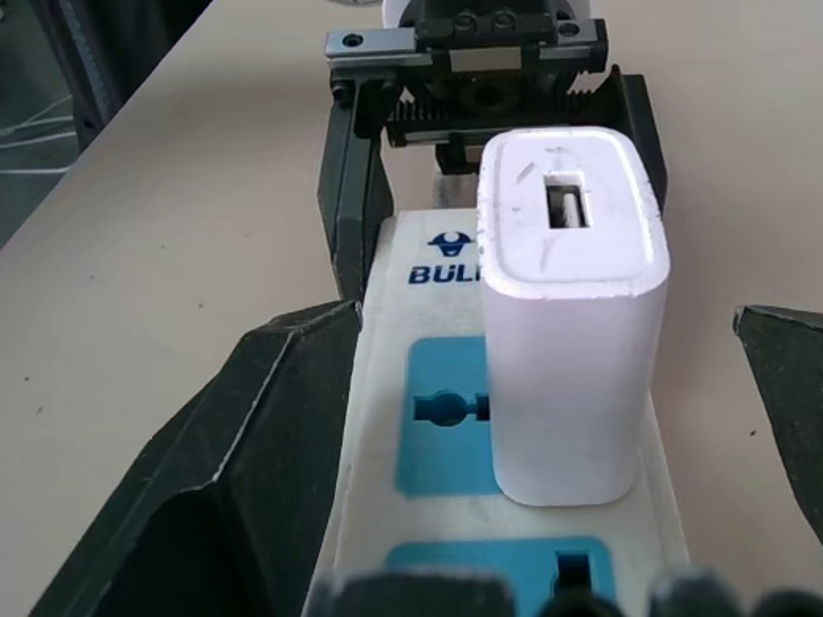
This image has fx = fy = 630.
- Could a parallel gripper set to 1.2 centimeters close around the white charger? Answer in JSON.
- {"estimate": false}
